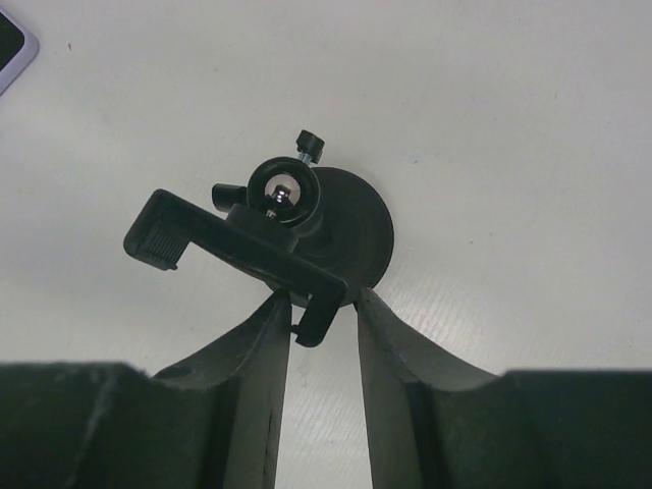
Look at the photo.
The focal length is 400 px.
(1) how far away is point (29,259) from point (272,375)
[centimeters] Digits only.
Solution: 33.2
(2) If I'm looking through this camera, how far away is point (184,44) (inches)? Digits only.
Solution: 13.3
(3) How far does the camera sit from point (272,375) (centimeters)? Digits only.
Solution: 10.6
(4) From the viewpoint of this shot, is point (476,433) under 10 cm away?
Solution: Yes
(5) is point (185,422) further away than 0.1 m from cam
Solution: No
